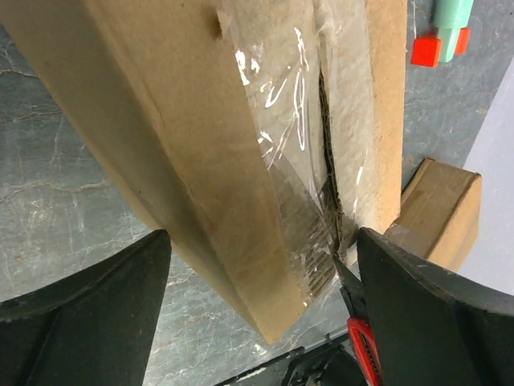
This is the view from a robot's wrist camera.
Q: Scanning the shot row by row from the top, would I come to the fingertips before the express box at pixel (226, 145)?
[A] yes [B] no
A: B
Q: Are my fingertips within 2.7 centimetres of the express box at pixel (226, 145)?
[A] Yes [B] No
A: B
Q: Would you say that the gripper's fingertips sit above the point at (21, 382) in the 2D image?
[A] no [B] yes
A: B
